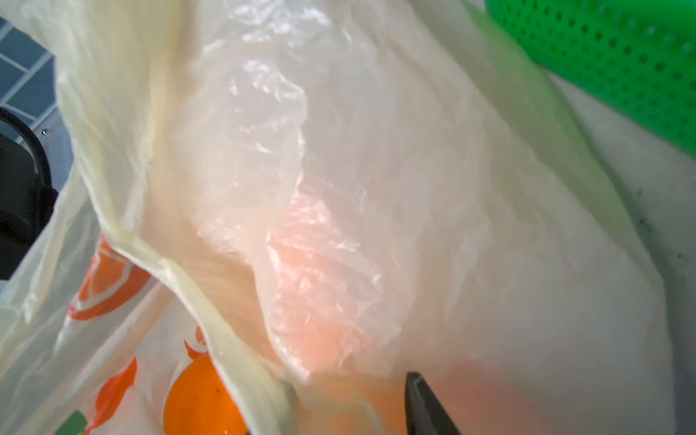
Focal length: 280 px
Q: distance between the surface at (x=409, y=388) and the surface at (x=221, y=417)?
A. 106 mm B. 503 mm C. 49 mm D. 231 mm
A

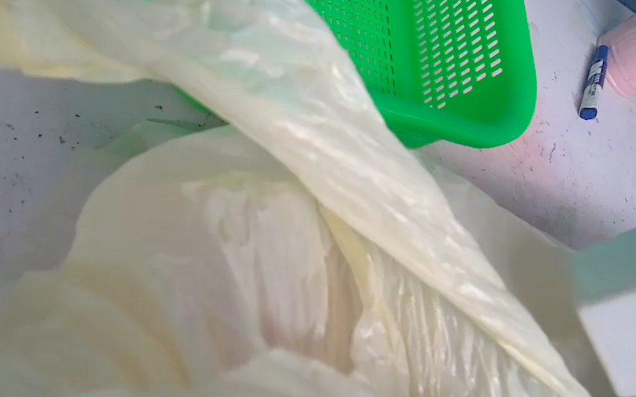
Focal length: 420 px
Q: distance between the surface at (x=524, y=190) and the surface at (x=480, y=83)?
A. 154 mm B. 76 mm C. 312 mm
A

